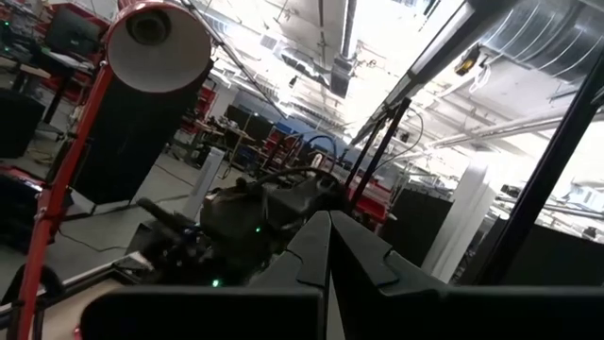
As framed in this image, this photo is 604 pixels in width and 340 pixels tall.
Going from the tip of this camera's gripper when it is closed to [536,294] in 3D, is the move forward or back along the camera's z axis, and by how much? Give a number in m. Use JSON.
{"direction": "back", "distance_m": 0.074}

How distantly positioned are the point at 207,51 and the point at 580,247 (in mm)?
2853

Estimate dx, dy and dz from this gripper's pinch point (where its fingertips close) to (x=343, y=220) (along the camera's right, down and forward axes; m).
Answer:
(0.002, -0.004, -0.013)

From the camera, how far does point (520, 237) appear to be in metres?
0.603

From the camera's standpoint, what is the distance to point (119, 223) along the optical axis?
2.730 meters

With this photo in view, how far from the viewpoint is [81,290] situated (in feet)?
1.979

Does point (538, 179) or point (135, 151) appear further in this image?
point (135, 151)

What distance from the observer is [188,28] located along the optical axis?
399 mm

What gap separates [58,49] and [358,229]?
15.207 ft

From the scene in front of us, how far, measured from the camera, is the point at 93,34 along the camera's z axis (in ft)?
11.783

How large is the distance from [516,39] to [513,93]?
65.10 inches

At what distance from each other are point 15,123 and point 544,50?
4.253 m

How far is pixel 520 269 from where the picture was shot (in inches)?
96.16

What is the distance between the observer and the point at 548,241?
2.415 metres

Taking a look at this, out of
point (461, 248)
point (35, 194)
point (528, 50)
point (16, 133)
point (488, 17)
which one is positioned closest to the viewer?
point (488, 17)

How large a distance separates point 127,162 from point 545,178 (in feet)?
10.032

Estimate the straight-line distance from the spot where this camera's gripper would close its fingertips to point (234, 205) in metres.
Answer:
0.224

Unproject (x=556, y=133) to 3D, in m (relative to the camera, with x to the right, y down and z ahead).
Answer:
(0.515, -0.079, 0.617)

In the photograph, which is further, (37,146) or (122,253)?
(37,146)

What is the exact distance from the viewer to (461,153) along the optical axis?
16.589ft

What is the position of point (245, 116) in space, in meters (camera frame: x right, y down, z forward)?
(-1.058, -1.018, 5.571)

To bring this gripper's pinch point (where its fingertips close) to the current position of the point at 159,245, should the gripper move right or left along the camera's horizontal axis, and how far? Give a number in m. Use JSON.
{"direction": "left", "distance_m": 0.167}

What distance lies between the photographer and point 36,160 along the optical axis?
3006 millimetres

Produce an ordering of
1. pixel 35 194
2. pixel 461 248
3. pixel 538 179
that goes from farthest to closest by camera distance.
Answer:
pixel 461 248 > pixel 35 194 > pixel 538 179

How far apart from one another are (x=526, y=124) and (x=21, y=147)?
5.323m

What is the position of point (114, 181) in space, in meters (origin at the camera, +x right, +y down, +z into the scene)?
(-1.729, 0.084, 2.771)

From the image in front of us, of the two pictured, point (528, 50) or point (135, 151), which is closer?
point (528, 50)
